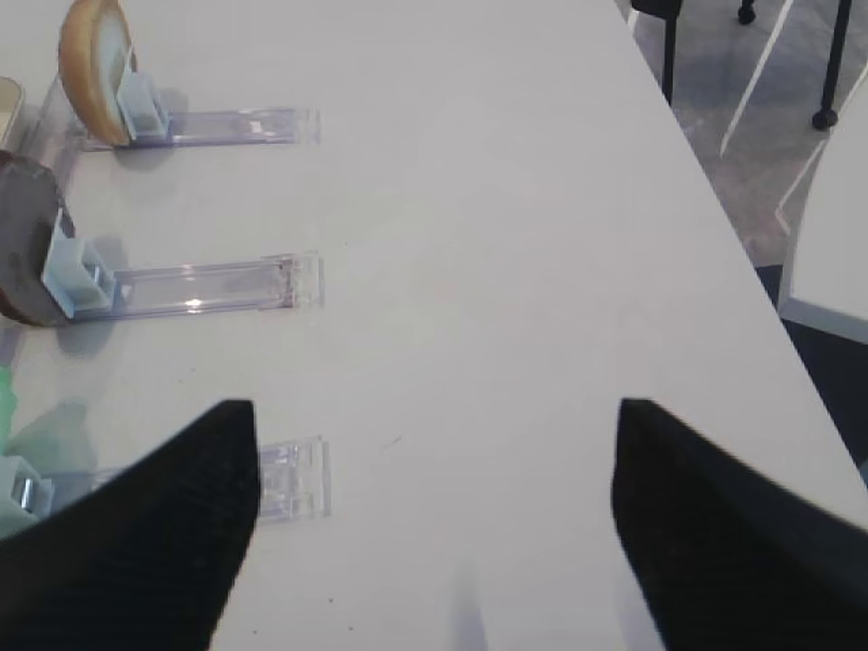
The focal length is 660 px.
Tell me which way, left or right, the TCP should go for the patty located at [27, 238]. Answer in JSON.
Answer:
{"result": "left"}
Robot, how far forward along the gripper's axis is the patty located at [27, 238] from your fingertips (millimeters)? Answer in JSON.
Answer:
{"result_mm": 220}
